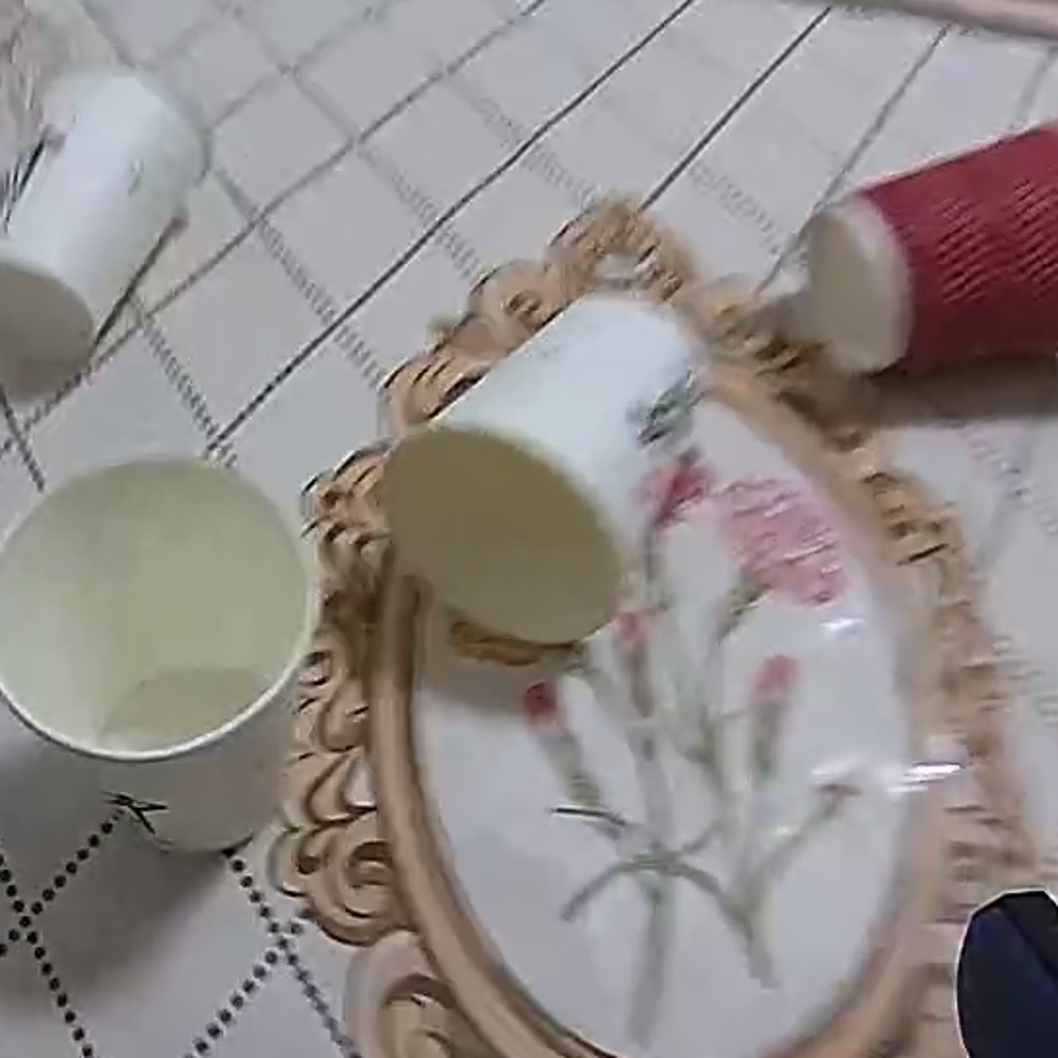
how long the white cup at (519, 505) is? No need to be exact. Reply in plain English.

Judging from the image, the white cup at (519, 505) is about 101mm long.

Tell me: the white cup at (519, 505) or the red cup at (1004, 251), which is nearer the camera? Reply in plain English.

In the depth comparison of the white cup at (519, 505) and the red cup at (1004, 251), the closer one is the white cup.

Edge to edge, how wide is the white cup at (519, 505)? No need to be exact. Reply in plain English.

Side to side, the width of the white cup at (519, 505) is about 58mm.

